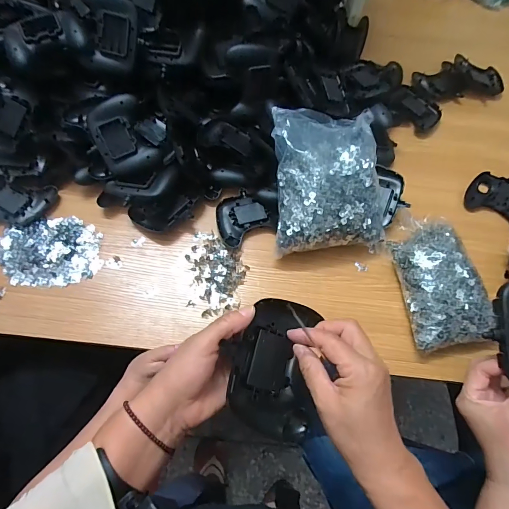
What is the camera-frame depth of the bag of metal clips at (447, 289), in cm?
53.8
